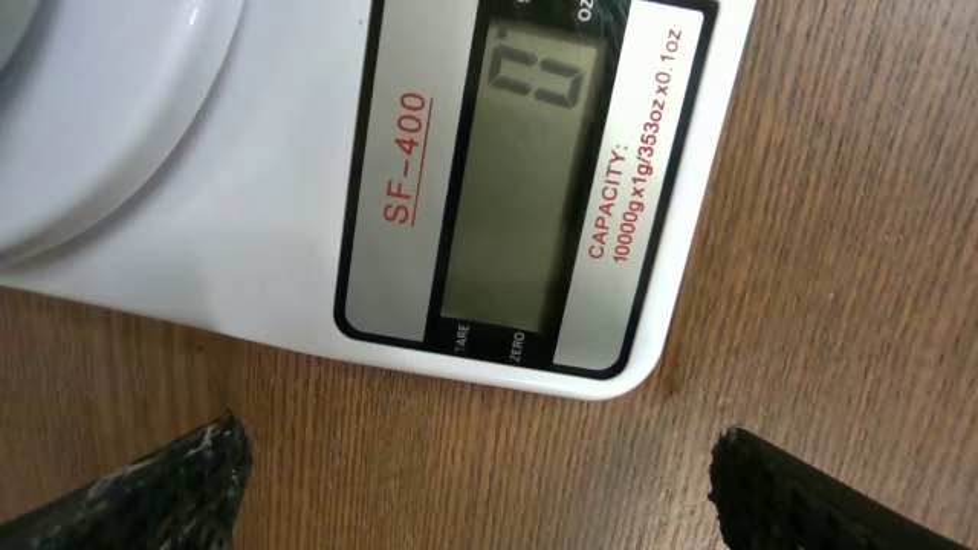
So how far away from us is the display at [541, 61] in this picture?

0.083 metres from the camera.

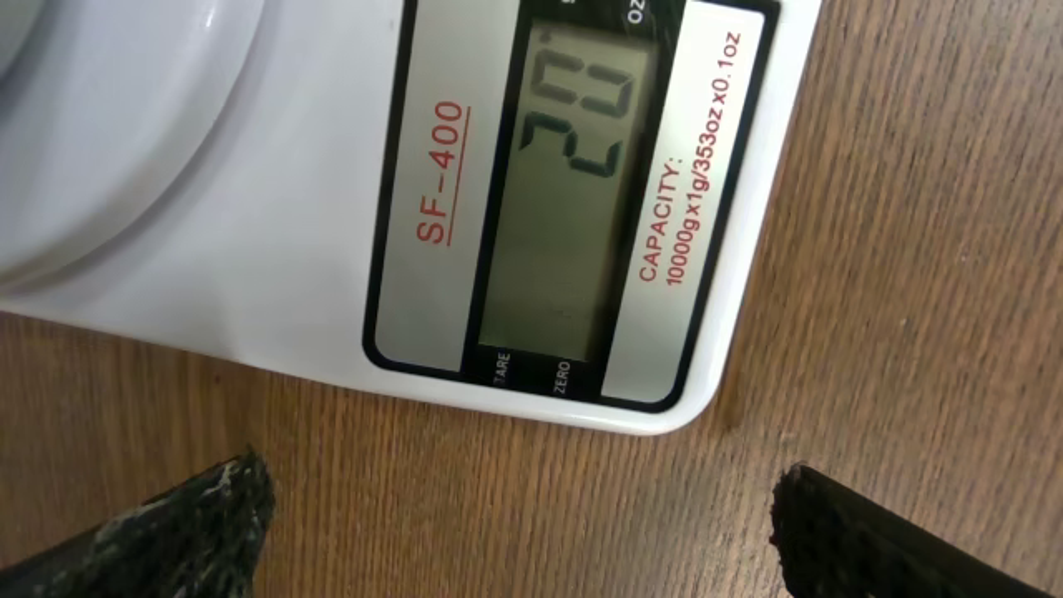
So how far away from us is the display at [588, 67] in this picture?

0.083 metres from the camera.

